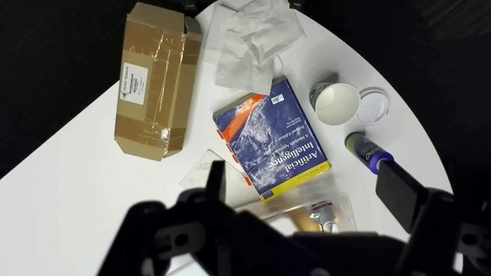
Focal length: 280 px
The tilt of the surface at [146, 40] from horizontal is 9°.
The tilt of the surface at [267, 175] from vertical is 87°.
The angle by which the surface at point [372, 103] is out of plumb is 85°.
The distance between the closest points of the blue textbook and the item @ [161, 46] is 6 centimetres.
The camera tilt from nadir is 19°.
